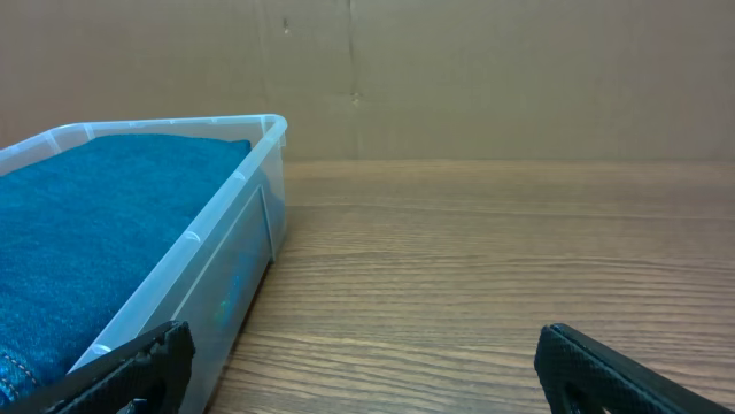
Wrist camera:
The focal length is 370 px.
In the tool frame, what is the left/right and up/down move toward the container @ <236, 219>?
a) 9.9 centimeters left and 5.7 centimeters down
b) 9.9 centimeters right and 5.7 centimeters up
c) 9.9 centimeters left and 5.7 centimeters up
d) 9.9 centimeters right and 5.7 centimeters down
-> a
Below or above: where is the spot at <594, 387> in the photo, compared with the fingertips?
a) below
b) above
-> a
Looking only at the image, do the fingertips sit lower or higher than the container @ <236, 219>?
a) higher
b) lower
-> b
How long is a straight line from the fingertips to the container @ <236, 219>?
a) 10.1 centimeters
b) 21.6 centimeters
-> b
